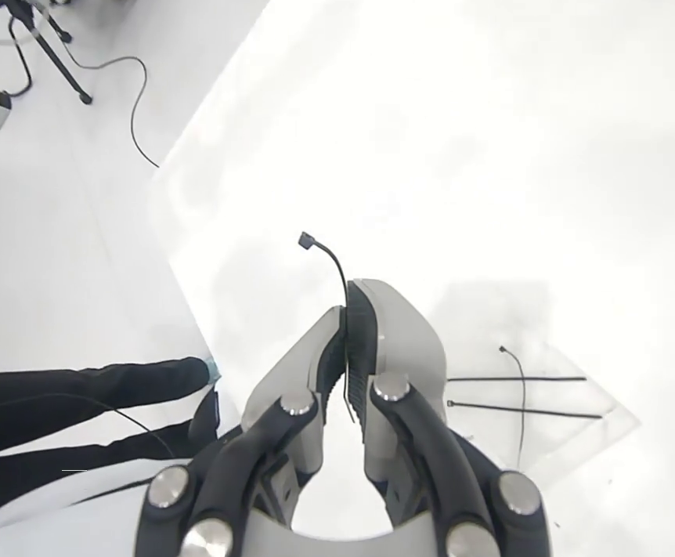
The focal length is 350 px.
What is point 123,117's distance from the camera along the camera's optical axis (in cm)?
179.0

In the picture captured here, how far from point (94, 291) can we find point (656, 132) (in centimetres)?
223.5

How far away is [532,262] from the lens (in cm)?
25.3

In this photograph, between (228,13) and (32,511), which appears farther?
(228,13)

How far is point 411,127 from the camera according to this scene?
1.017 ft

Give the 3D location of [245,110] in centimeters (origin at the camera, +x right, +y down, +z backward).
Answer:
(-10.5, -18.9, -41.3)

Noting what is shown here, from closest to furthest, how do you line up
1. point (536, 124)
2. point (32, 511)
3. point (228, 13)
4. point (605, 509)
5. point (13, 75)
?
point (605, 509) → point (536, 124) → point (32, 511) → point (228, 13) → point (13, 75)

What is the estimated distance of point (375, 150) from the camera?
326 mm

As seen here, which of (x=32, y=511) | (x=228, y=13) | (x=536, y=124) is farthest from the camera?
(x=228, y=13)

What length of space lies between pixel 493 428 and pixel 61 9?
9.948 feet

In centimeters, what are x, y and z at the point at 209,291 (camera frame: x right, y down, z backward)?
(-15.3, 1.7, -42.0)

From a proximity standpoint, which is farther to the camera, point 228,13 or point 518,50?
point 228,13

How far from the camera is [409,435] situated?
0.071 meters

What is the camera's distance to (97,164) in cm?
190.6

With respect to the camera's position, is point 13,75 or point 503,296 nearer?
point 503,296

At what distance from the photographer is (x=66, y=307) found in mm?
2001

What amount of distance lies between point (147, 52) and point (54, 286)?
1.403 m

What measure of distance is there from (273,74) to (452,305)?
31.3 centimetres

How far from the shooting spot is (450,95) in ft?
0.968

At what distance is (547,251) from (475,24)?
190 mm

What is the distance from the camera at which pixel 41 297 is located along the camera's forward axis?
2.157 m

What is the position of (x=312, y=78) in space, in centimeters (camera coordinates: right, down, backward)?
(-2.6, -20.1, -36.9)

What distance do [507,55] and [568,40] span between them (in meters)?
0.039
